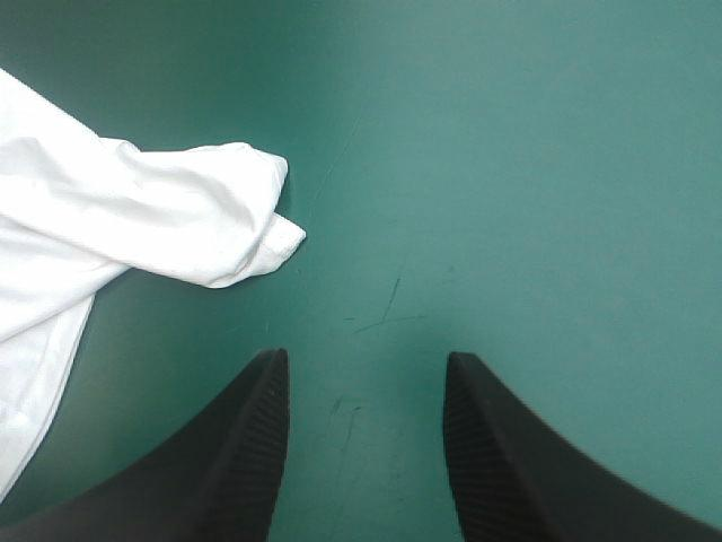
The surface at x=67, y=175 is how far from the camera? 0.395 m
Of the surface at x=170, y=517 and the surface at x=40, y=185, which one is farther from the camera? the surface at x=40, y=185
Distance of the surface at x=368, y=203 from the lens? 0.373 m
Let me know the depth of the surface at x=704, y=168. 0.350 m
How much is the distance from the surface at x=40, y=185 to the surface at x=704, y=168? 0.443 m
